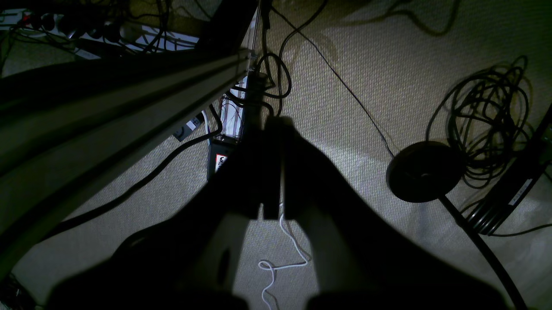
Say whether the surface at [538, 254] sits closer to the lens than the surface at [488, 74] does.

no

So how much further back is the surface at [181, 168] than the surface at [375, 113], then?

5.4 inches

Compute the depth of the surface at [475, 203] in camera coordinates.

30.0 inches

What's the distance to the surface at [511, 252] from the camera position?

33.8 inches

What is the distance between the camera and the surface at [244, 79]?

22.7 inches

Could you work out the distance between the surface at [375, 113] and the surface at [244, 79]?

14.2 inches

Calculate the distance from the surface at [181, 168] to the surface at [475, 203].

38.0 inches

